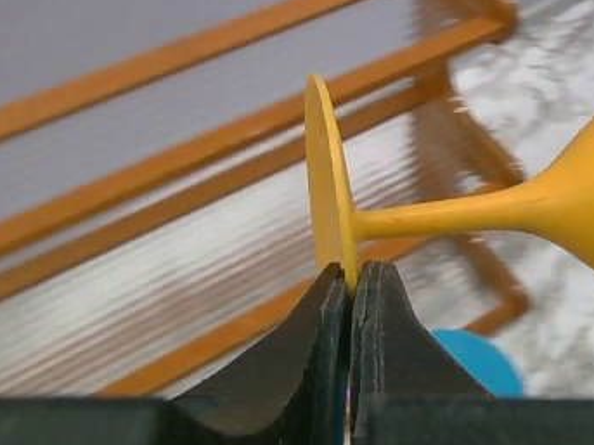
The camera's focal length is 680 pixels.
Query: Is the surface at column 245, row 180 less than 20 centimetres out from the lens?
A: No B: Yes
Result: A
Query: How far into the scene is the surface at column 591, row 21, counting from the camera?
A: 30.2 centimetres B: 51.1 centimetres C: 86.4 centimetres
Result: C
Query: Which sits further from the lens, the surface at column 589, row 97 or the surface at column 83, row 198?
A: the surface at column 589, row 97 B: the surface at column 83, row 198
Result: A
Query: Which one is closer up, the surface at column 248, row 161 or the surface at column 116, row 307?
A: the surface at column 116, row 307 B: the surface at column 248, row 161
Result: B
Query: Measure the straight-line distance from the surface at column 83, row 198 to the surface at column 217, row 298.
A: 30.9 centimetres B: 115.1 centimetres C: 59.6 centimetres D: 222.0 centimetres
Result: A
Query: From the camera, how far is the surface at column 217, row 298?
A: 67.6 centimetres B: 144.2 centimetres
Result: A
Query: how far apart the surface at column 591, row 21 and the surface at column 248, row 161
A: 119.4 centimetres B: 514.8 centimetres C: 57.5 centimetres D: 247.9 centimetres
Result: C
